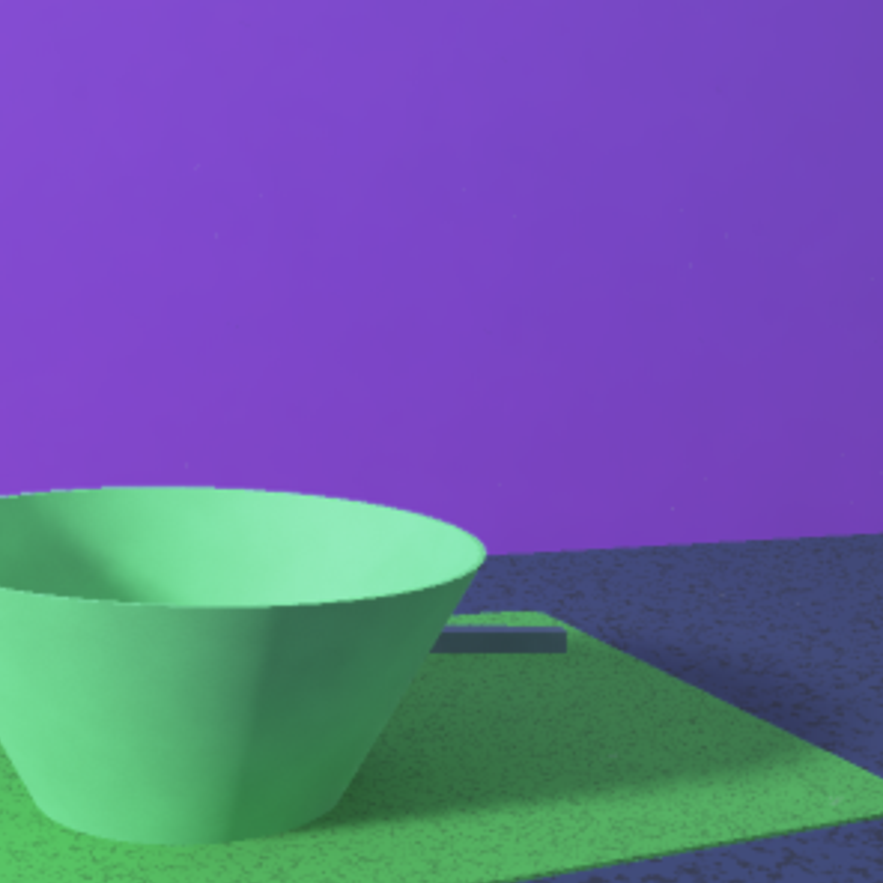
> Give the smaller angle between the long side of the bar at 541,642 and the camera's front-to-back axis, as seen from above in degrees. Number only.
79
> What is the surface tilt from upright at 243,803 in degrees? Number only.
27
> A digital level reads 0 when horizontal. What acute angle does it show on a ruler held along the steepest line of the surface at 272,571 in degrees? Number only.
63
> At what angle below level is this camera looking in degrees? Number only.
8
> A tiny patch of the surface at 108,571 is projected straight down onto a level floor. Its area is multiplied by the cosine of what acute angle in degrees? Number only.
63
